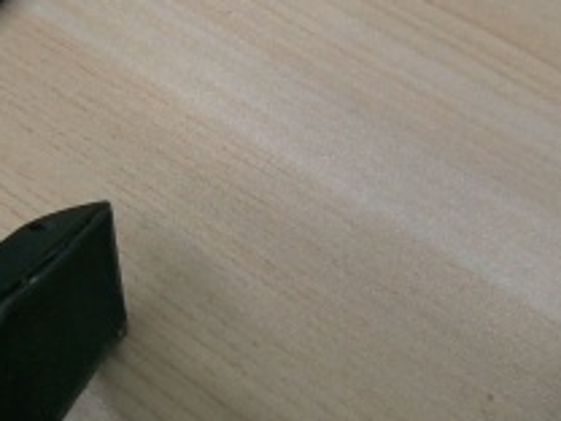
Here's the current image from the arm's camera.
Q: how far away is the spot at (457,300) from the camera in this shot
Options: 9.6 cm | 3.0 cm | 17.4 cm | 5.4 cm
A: 9.6 cm
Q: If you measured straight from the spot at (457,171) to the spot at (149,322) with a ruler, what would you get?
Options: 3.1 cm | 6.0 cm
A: 6.0 cm
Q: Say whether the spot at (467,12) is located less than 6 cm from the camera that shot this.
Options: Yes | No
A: No
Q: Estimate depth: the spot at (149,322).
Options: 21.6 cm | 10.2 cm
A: 10.2 cm
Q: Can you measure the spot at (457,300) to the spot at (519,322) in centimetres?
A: 1.1 cm
